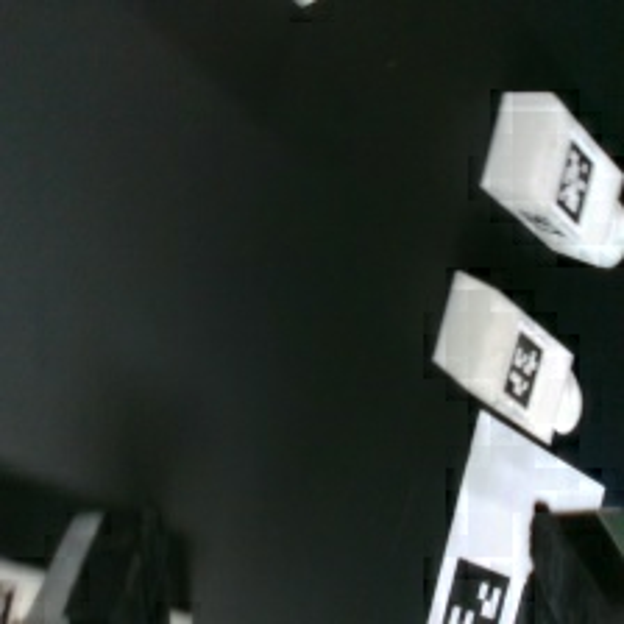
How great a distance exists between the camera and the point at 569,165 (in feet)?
0.739

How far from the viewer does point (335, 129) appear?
208 mm

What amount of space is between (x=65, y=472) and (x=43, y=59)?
92mm

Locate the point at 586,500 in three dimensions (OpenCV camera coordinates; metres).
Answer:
(0.192, 0.077, 0.313)

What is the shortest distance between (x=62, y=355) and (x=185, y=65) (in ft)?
0.268

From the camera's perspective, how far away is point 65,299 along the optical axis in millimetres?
174

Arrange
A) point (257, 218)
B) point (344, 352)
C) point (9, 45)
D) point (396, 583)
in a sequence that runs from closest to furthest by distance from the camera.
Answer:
point (9, 45) < point (257, 218) < point (344, 352) < point (396, 583)

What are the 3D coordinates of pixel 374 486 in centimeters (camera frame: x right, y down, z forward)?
(3.2, 5.6, 24.3)

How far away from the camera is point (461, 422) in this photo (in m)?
0.261

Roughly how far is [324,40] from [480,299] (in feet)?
0.350

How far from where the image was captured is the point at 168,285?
0.188 m

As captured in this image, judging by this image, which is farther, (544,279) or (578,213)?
(544,279)

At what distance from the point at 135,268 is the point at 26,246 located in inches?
1.50

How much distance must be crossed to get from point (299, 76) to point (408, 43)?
0.057 m

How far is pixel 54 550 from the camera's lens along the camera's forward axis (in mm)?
184

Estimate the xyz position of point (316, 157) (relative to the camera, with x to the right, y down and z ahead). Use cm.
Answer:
(0.0, -3.9, 20.6)

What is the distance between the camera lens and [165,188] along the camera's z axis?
0.183m

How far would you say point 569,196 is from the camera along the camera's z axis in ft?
0.747

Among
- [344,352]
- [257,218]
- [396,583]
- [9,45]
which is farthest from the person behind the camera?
[396,583]

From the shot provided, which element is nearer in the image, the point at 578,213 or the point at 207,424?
the point at 207,424

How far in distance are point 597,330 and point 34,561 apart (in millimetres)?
328

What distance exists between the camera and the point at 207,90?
184 millimetres

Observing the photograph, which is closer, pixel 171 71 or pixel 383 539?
pixel 171 71
